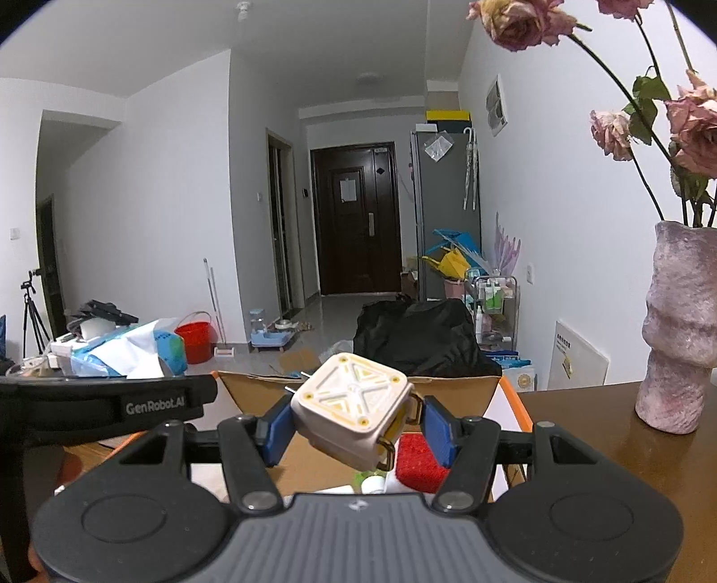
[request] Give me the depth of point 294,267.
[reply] 3.86m
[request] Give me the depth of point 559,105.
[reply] 0.87m
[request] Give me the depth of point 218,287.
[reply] 2.55m
